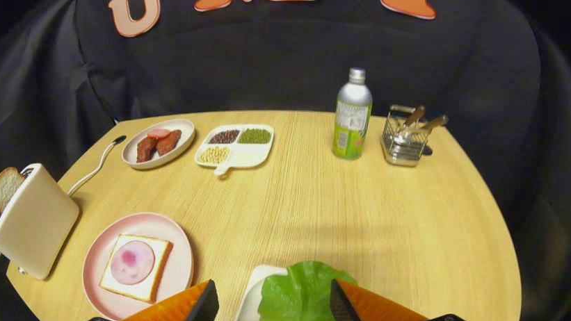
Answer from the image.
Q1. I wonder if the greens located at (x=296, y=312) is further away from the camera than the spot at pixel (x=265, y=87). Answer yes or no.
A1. no

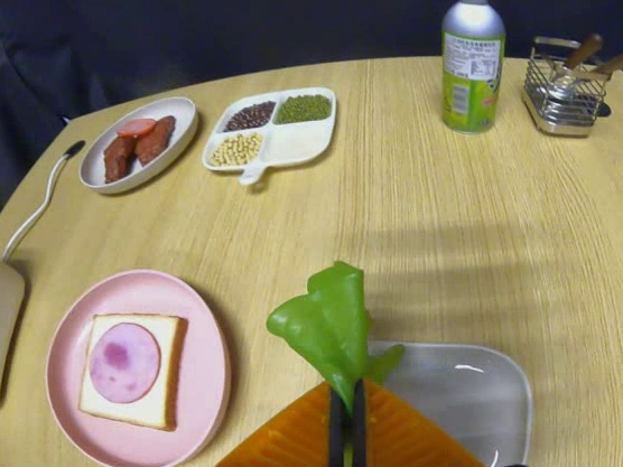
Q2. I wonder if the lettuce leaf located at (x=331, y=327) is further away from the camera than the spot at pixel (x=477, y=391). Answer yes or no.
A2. no

